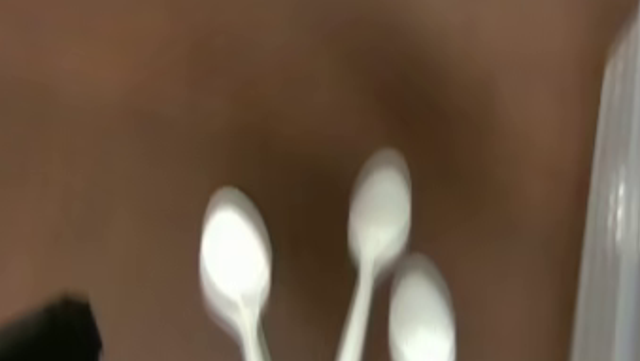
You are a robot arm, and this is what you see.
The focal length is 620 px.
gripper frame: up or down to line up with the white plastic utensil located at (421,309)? down
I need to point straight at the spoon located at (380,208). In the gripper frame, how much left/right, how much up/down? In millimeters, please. right: 2mm / down: 144mm
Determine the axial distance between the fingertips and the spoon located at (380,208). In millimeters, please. 238mm
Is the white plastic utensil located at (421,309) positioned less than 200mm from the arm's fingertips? no
